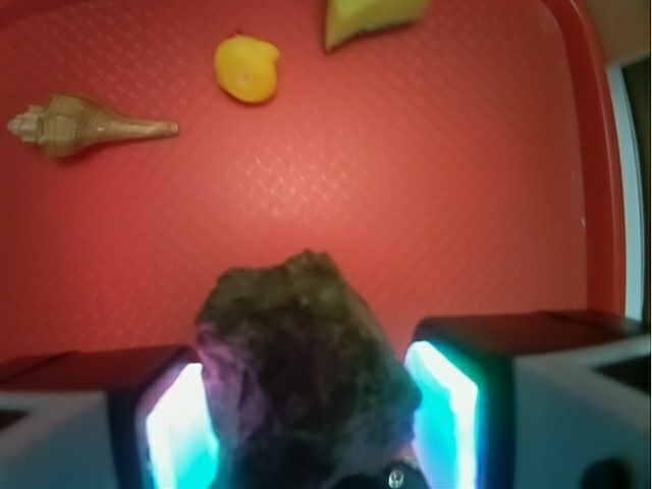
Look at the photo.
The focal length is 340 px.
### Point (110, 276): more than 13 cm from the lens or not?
Yes.

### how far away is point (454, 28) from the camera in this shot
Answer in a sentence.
Along the camera's viewing axis, point (454, 28) is 18.8 cm out.

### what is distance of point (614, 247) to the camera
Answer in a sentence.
The depth at point (614, 247) is 19.4 cm.

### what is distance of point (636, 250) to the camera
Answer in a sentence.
As far as I can tell, point (636, 250) is 21.9 cm from the camera.

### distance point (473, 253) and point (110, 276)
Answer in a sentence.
A straight line from point (473, 253) to point (110, 276) would be 21.1 cm long.

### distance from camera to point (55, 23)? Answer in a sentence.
The photo places point (55, 23) at a depth of 17.3 cm.

